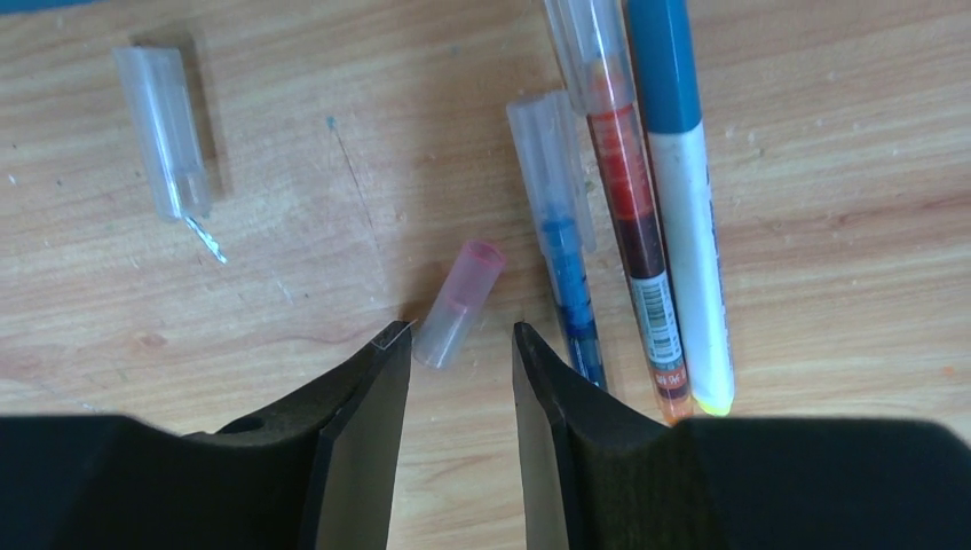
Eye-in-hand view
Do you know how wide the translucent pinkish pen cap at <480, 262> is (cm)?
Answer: 1.3cm.
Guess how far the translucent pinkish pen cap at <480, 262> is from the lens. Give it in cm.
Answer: 13.8cm.
